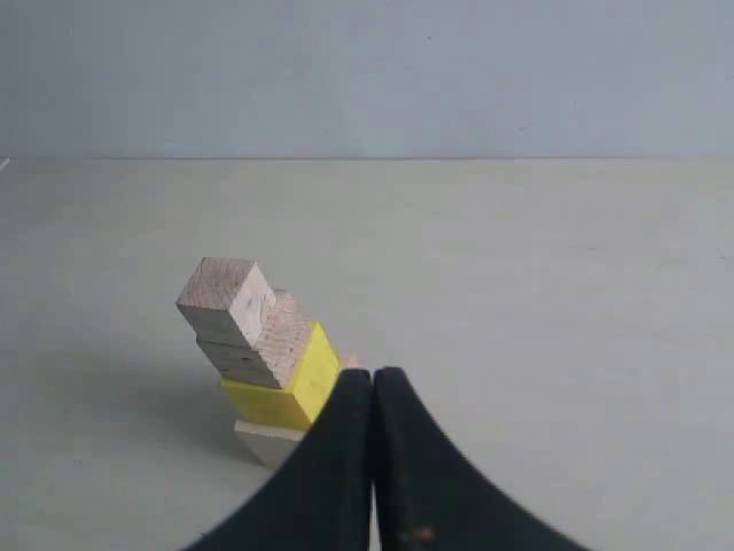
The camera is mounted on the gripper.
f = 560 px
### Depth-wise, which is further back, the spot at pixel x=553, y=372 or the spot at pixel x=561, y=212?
the spot at pixel x=561, y=212

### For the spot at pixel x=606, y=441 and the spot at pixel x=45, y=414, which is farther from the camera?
the spot at pixel x=45, y=414

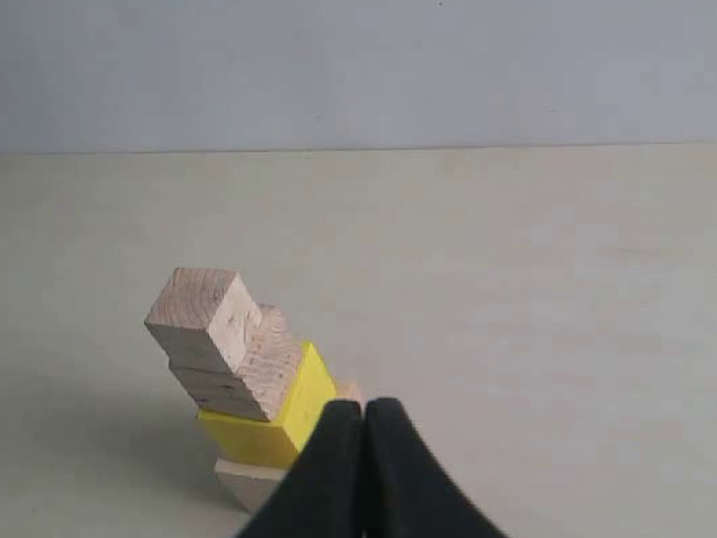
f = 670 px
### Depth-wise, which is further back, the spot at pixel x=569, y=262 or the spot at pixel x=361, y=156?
the spot at pixel x=361, y=156

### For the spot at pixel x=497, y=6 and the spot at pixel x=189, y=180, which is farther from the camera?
the spot at pixel x=189, y=180

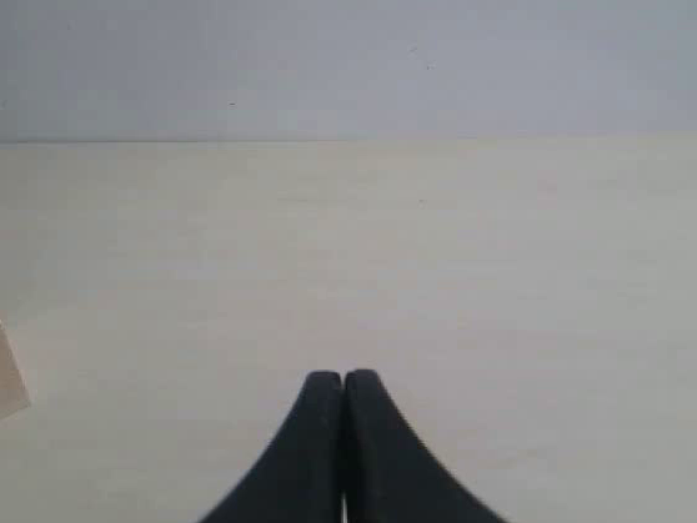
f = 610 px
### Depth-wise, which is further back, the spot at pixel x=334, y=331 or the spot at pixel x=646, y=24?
the spot at pixel x=646, y=24

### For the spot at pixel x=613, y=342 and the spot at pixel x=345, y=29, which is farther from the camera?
the spot at pixel x=345, y=29

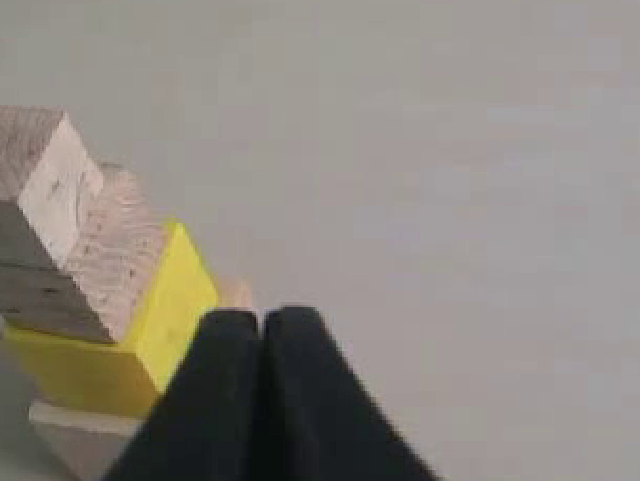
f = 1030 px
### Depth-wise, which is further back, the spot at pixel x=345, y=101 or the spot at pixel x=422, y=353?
the spot at pixel x=345, y=101

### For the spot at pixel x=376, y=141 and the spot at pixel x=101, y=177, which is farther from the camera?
the spot at pixel x=376, y=141

